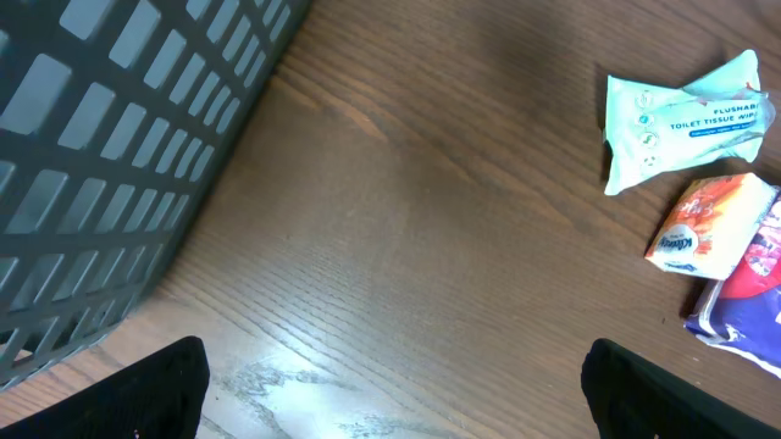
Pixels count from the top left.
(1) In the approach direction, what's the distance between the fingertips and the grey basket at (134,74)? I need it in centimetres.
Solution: 10.1 centimetres ahead.
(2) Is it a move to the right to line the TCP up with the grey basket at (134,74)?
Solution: no
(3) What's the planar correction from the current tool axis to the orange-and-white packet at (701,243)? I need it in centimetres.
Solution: Move the gripper 21.0 centimetres right and 5.9 centimetres down.
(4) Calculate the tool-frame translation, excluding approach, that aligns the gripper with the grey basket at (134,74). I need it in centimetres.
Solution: To center the grey basket at (134,74) on the tool axis, the gripper moves 10.7 centimetres left and 5.5 centimetres up.
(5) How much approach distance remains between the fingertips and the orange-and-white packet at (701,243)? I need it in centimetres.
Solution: The orange-and-white packet at (701,243) is 16.3 centimetres ahead.
